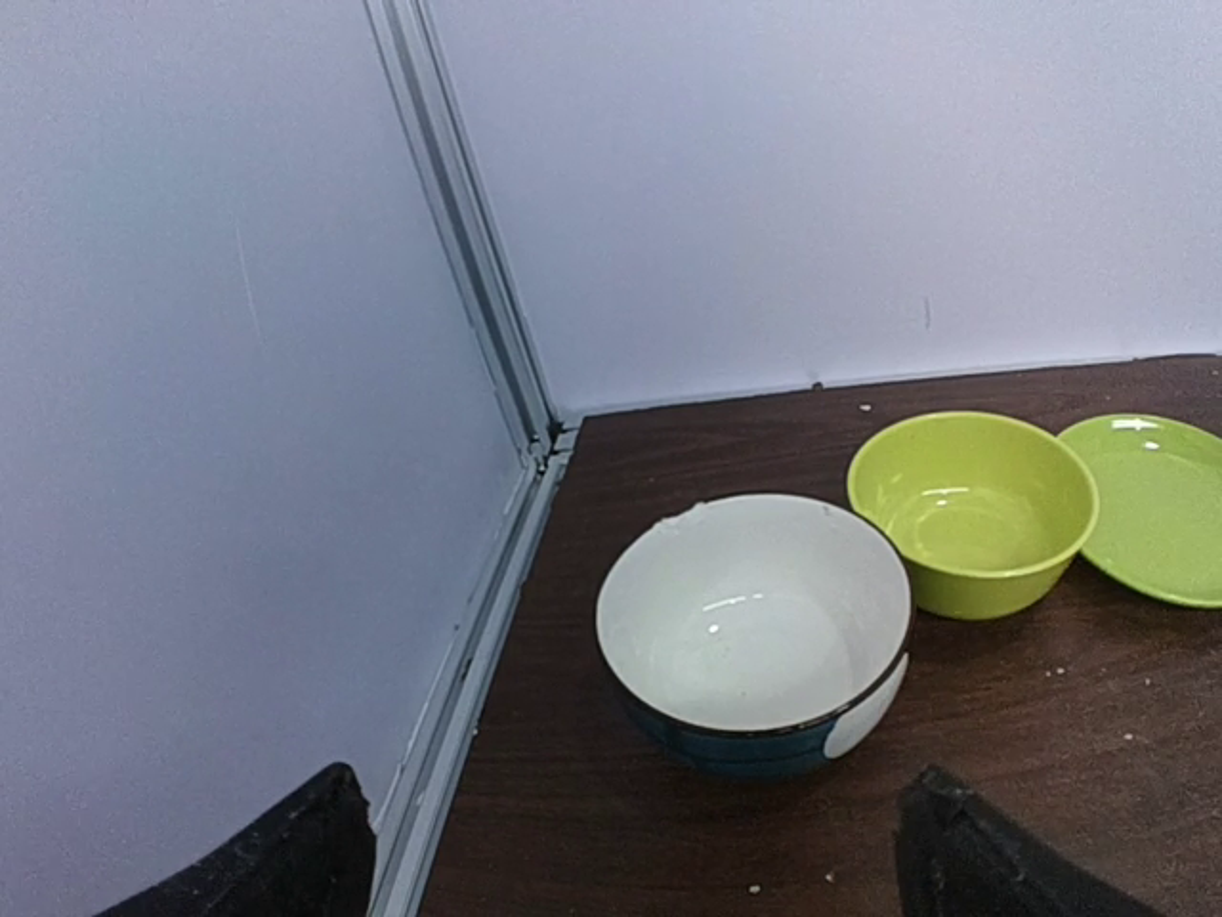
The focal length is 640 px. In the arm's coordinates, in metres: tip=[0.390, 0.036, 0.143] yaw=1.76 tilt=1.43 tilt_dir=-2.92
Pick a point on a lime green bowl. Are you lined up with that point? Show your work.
Lime green bowl: at (986, 505)
Going straight down, the gripper lands: below the picture
Offset right in the picture ≈ 0.156 m
Offset up in the picture ≈ 0.186 m
Picture right, in the arm's axes = (cos(yaw), sin(yaw)) = (cos(1.76), sin(1.76)) = (-0.188, 0.982)
Picture up, in the arm's axes = (-sin(yaw), cos(yaw)) = (-0.982, -0.188)
Move = offset right × picture right + offset up × picture up = 0.156 × (-0.188, 0.982) + 0.186 × (-0.982, -0.188) = (-0.212, 0.118) m
Target = tip + move = (0.390, 0.036) + (-0.212, 0.118) = (0.178, 0.154) m
Distance to move = √((-0.212)² + 0.118²) = 0.243 m
Lined up (within 0.02 m)? 0.243 ≥ 0.02, so no
